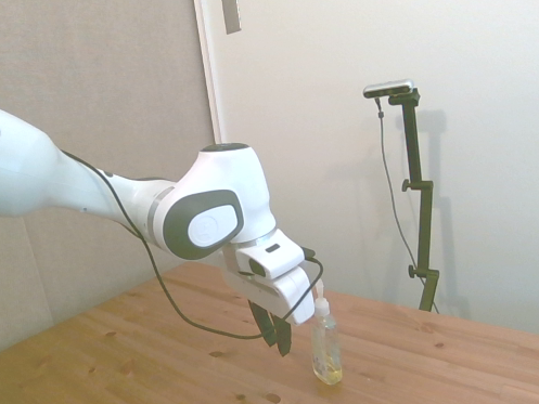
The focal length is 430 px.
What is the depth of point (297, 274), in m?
0.578
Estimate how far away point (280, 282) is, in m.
0.566
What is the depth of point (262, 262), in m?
0.568
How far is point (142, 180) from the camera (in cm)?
62.0
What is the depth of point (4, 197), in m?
0.401
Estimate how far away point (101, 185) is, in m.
0.563
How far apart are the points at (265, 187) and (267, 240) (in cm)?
7.4
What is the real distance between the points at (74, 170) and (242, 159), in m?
0.211
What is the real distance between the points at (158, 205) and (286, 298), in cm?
20.7
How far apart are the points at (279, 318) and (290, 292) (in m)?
0.088
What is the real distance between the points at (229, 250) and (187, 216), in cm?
11.7
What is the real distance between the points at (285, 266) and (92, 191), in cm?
27.2
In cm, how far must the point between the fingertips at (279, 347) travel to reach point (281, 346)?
3.7
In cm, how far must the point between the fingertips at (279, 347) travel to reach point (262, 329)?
4.0
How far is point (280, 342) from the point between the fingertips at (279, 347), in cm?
4.1
